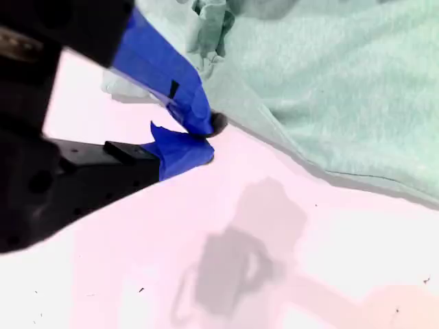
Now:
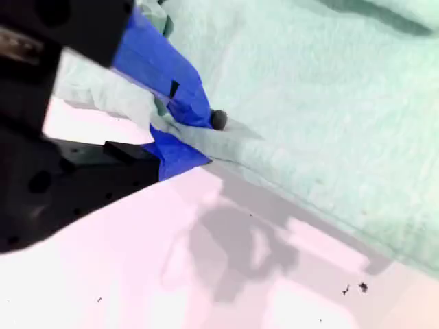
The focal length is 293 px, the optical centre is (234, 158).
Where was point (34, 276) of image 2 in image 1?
[82, 270]
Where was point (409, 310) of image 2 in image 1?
out of view
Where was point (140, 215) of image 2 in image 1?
[198, 211]
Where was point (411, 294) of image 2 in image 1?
out of view
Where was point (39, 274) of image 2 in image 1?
[87, 268]
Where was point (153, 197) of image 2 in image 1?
[213, 193]
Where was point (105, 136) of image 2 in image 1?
hidden
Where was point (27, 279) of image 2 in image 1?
[73, 273]
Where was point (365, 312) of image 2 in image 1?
out of view
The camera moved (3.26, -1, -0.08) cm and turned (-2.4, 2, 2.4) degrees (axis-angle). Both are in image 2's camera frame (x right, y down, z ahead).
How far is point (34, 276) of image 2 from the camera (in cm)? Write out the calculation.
Same point in image 1: (82, 270)
Lens distortion: too large to triangulate
Depth by eye ≈ 23.9 cm
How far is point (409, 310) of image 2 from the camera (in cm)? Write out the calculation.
Same point in image 1: out of view, so can't triangulate
Depth by eye ≈ 10.9 cm
